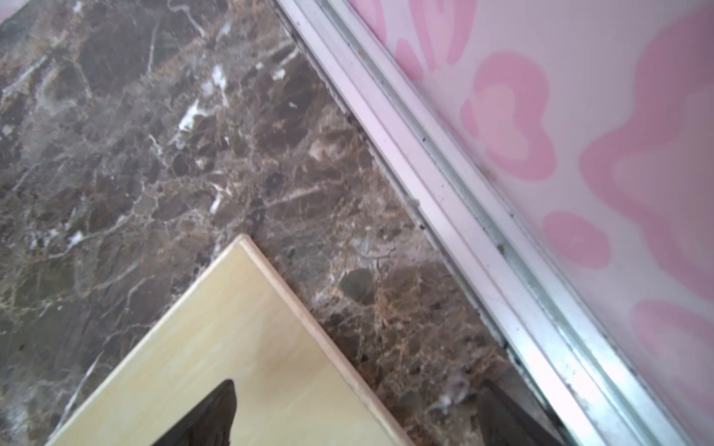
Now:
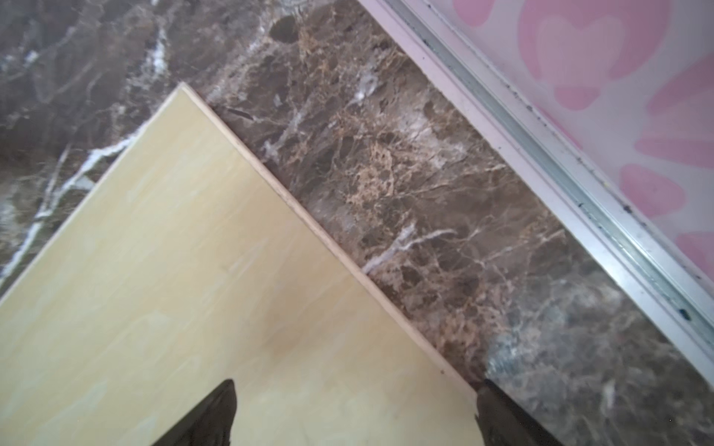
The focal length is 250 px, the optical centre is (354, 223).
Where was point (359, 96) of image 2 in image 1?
[443, 402]
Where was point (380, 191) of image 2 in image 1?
out of view
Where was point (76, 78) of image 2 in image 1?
[118, 277]
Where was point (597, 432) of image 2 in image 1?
out of view
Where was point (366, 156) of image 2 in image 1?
out of view
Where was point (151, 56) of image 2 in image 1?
[201, 274]
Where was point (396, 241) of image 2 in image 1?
out of view
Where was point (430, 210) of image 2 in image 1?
out of view
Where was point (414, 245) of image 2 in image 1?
out of view
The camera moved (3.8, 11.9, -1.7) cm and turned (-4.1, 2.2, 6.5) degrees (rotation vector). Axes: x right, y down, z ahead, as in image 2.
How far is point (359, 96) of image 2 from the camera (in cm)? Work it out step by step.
In image 1: (443, 402)
Lens distortion: small, but non-square pixels can throw off triangulation
Depth: about 12.8 cm
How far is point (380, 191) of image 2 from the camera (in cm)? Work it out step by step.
In image 1: out of view, so can't triangulate
Depth: about 12.3 cm
